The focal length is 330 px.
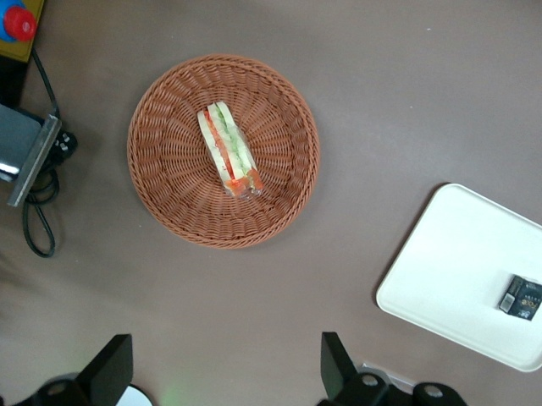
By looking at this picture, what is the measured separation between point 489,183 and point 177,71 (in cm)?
54.6

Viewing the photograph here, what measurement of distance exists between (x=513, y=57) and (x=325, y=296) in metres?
0.51

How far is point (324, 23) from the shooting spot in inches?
20.08

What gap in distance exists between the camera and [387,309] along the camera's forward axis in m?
0.62

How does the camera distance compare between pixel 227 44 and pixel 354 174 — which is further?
pixel 354 174

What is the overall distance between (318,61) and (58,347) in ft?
2.33

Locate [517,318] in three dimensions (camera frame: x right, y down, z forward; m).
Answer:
(0.471, 0.215, 0.629)

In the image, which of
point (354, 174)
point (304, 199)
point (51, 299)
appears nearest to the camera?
point (304, 199)

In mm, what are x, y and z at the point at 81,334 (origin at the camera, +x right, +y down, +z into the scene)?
(-367, 245, 626)

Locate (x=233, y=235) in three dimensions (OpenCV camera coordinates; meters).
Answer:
(-0.065, 0.046, 0.539)

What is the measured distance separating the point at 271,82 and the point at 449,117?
30.5 cm

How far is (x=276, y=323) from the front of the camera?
62.6cm

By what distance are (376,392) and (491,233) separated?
611 mm

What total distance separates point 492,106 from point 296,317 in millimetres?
500

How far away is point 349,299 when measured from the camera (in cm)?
61.6

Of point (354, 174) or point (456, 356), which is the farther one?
point (456, 356)

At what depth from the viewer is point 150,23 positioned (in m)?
0.51

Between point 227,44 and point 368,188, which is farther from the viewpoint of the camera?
point 368,188

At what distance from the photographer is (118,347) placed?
0.13m

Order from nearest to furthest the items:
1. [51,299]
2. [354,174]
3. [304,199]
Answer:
[304,199] < [354,174] < [51,299]

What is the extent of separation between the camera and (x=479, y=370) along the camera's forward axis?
0.65m

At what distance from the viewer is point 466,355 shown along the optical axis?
0.65 m

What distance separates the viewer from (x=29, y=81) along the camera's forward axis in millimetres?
523
